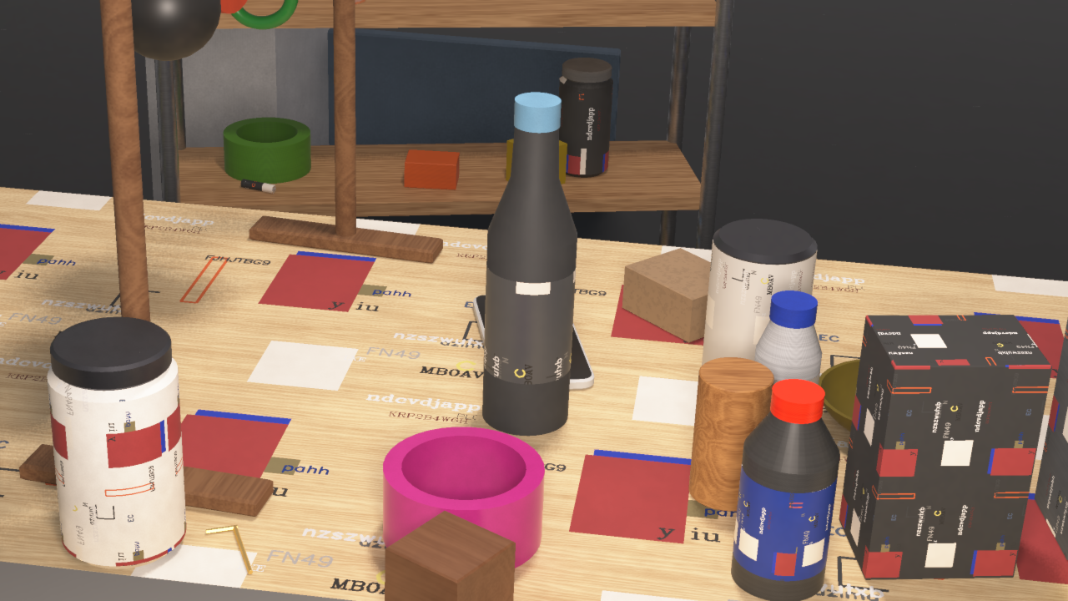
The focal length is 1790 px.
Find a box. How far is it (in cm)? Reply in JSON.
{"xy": [942, 446], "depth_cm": 104.0}
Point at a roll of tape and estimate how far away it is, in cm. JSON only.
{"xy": [465, 477], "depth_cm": 113.4}
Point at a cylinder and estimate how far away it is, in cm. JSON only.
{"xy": [726, 426], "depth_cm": 111.6}
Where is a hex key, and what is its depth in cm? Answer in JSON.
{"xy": [239, 542], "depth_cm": 108.4}
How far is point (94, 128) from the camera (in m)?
3.734
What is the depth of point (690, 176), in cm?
227.6
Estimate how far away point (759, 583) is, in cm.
105.3
